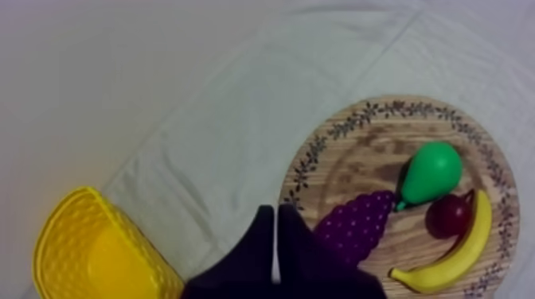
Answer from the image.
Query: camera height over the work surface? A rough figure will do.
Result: approx. 39 centimeters
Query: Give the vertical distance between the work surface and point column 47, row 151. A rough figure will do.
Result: approx. 14 centimeters
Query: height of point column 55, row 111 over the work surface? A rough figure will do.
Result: approx. 17 centimeters
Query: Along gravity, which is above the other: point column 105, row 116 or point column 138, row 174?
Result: point column 105, row 116
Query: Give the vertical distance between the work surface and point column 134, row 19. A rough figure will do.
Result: approx. 18 centimeters
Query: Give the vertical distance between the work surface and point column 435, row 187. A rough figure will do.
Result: approx. 5 centimeters
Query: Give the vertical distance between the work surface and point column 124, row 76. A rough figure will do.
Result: approx. 12 centimeters
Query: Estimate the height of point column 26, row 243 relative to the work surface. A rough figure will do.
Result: approx. 7 centimeters
